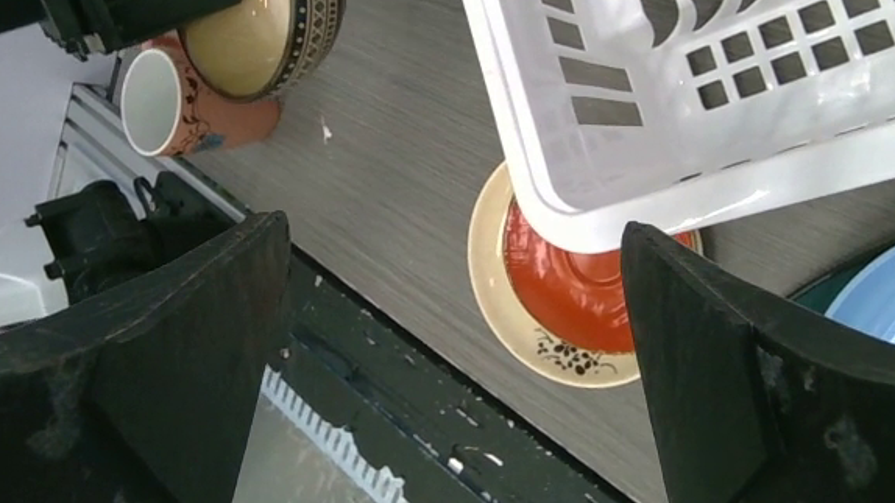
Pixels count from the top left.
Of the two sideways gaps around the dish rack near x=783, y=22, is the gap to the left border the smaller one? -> No
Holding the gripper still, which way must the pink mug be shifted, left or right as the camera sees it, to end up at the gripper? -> Right
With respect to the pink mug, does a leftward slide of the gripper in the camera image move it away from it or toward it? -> Toward it
